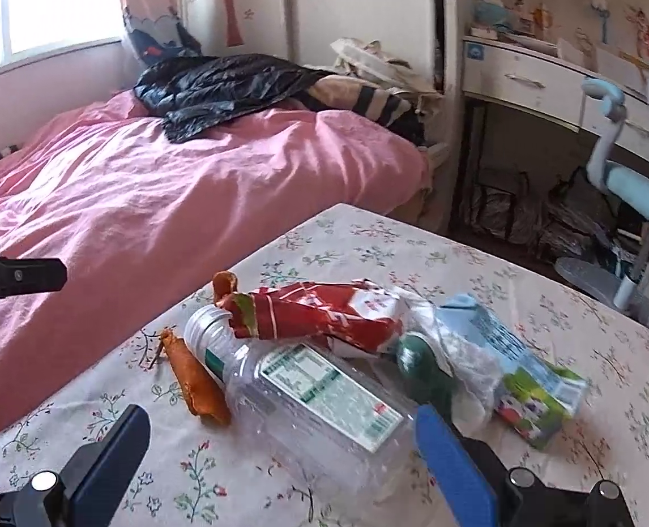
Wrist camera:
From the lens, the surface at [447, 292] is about 12.8 inches away.
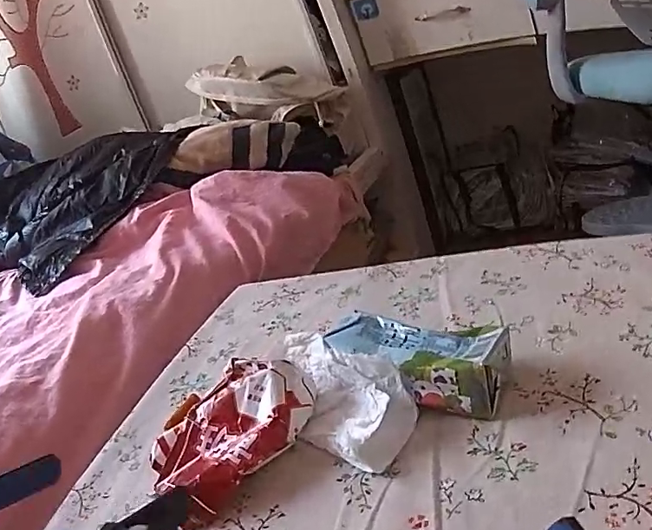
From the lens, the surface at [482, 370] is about 11.4 inches away.
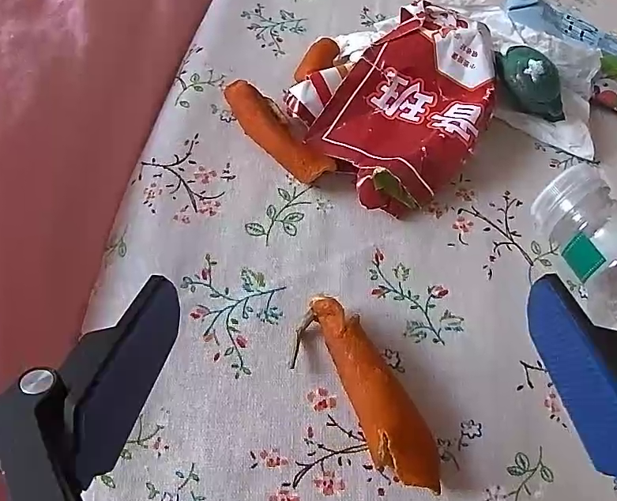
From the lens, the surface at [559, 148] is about 10.4 inches away.
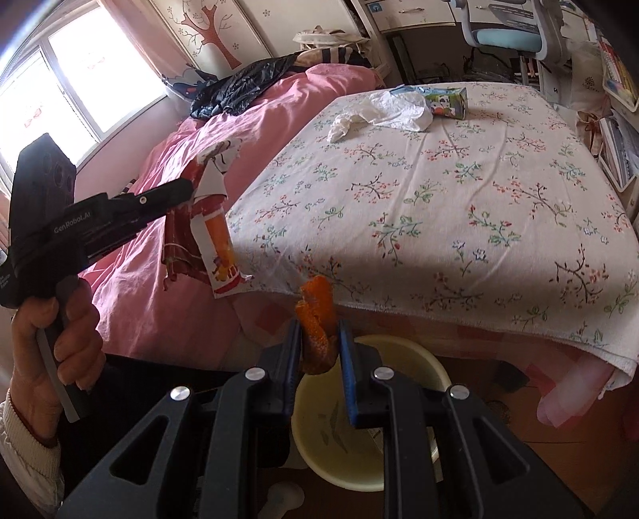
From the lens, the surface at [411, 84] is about 43.6 inches away.
